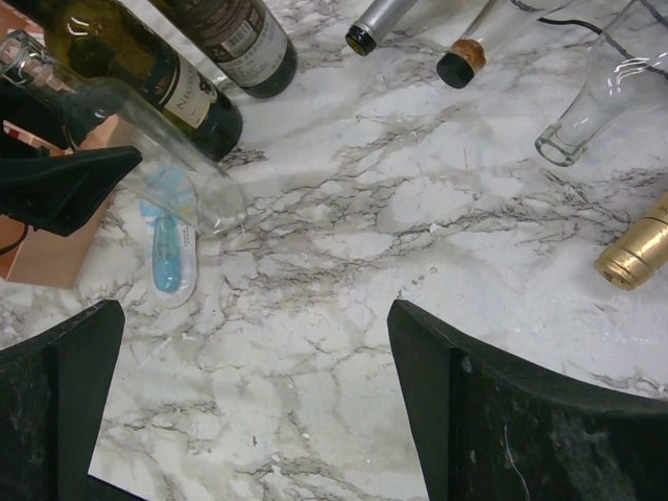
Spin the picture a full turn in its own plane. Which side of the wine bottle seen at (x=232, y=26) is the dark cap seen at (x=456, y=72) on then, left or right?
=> right
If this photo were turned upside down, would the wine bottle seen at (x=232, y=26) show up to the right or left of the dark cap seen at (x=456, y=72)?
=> right
